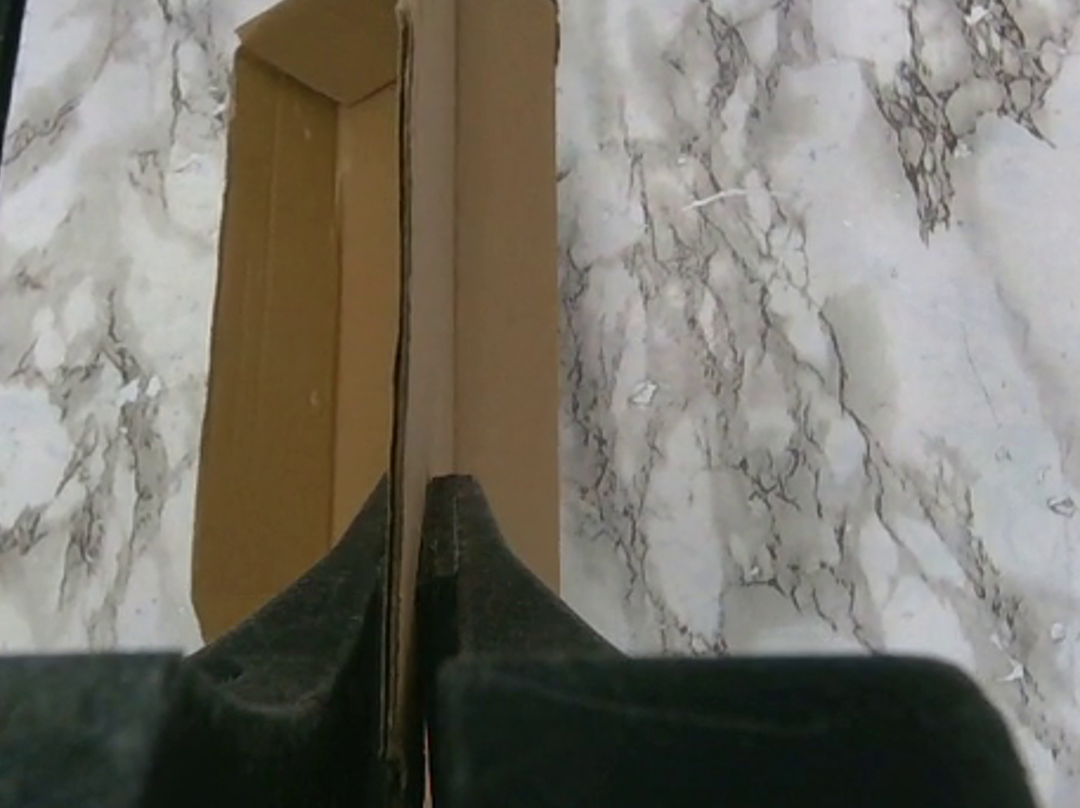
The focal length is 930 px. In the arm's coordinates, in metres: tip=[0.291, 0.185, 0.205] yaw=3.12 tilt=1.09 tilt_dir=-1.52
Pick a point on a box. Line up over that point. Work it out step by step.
Box: at (332, 336)
Where the gripper would land: (518, 535)
Error right in the image ≈ -0.054 m
Error up in the image ≈ 0.061 m
Image right, in the arm's axes = (cos(yaw), sin(yaw)) = (cos(3.12), sin(3.12)) = (-1.000, 0.022)
Image up, in the arm's axes = (-sin(yaw), cos(yaw)) = (-0.022, -1.000)
Move = error right × image right + error up × image up = -0.054 × (-1.000, 0.022) + 0.061 × (-0.022, -1.000) = (0.053, -0.062) m
Goal = tip + move = (0.291, 0.185) + (0.053, -0.062) = (0.344, 0.123) m
Length of the move = √(0.053² + (-0.062)²) = 0.082 m
Lined up before moving (within 0.02 m)? 0.082 ≥ 0.02, so no
